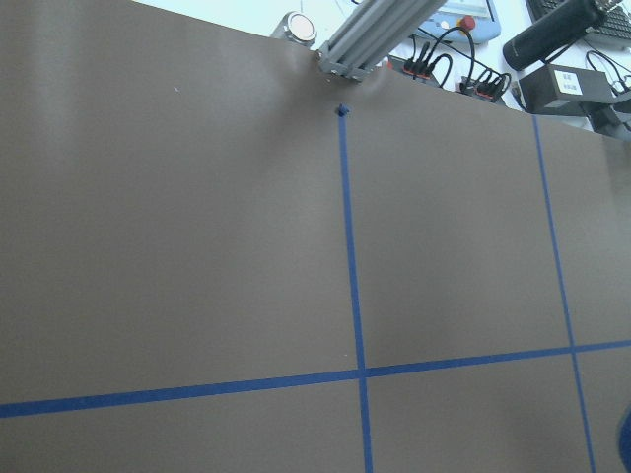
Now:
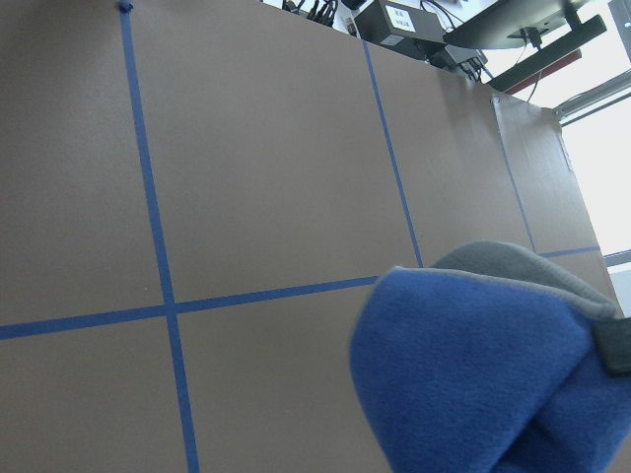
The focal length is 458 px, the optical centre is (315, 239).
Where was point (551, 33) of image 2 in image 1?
out of view
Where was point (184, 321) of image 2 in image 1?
[372, 385]
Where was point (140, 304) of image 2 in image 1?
[342, 367]
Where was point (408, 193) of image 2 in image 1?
[565, 268]
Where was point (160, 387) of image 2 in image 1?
[352, 439]
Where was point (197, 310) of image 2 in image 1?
[381, 376]
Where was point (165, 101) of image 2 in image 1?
[366, 191]
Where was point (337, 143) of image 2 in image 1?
[502, 221]
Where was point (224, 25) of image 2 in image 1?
[414, 116]
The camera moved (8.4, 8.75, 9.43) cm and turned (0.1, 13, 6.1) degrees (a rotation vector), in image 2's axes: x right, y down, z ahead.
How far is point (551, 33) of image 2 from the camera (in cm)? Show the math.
In image 1: out of view, so can't triangulate
Depth ≈ 110.6 cm
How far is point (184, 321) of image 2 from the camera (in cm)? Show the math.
In image 1: (372, 385)
Lens distortion: small
Corrected for the turn = (372, 385) rotated by (-0.1, -13, -6.1) degrees = (283, 384)
Parallax in x = 283 - 184 = 99 px
Pixels from centre = 283 - 315 = -32 px
Depth = (focal length * move right - pixels from centre * move ahead) / parallax = (458 * 8.4 - (-32) * 9.43) / 99 = (3847.2 - (-301.76)) / 99 = 4148.96 / 99 = 41.9 cm
